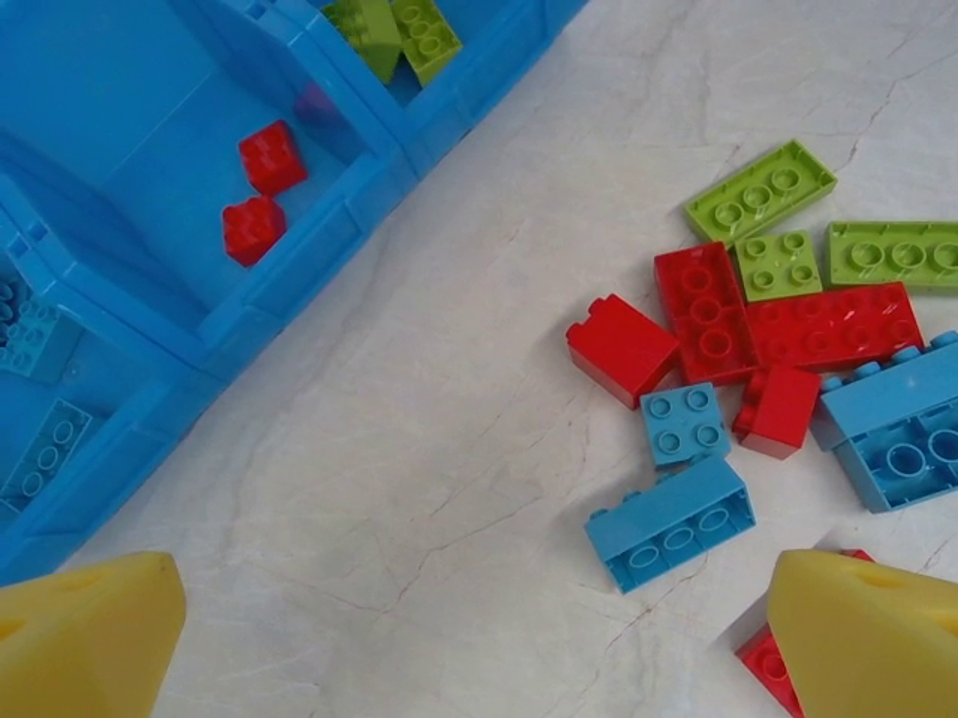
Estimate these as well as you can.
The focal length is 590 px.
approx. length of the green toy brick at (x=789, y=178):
0.068 m.
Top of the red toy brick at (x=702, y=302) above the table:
0.023 m.
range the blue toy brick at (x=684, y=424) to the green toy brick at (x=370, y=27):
0.300 m.
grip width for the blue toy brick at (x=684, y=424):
0.031 m.
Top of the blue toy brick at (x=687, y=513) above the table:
0.034 m.
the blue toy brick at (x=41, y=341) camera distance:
0.367 m.
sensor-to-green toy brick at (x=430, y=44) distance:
0.360 m.
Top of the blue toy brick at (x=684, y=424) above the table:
0.023 m.
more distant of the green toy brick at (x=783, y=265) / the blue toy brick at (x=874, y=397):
The green toy brick.
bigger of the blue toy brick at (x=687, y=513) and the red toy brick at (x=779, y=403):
The blue toy brick.
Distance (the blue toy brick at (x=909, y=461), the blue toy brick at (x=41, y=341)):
0.468 m.
